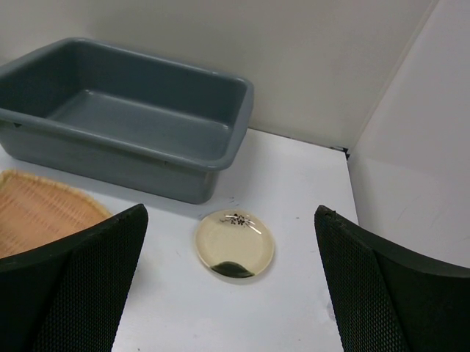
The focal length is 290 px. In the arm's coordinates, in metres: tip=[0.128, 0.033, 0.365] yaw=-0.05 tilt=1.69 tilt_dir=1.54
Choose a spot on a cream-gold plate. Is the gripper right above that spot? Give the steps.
Cream-gold plate: at (235, 242)
Going straight down, the gripper lands: below the image
Offset right in the image ≈ 0.051 m
Offset up in the image ≈ 0.218 m
Image right, in the arm's axes = (cos(yaw), sin(yaw)) = (cos(-0.05), sin(-0.05)) = (0.999, -0.050)
Image up, in the arm's axes = (-sin(yaw), cos(yaw)) = (0.050, 0.999)
Move = offset right × image right + offset up × image up = 0.051 × (0.999, -0.050) + 0.218 × (0.050, 0.999) = (0.062, 0.215) m
Target = tip + move = (0.128, 0.033) + (0.062, 0.215) = (0.190, 0.248) m
Distance to move = √(0.062² + 0.215²) = 0.224 m
Lined up (within 0.02 m)? 0.224 ≥ 0.02, so no
